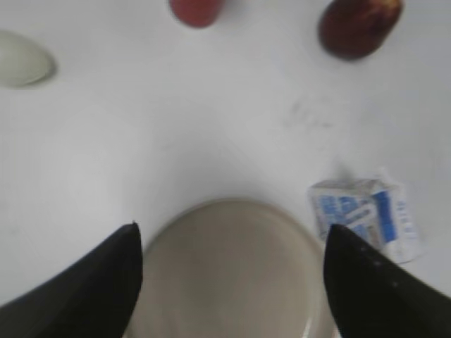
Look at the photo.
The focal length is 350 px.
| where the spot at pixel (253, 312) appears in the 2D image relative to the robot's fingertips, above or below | below |
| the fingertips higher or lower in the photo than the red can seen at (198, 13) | lower |
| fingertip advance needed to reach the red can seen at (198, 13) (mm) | 258 |
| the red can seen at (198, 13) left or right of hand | left |
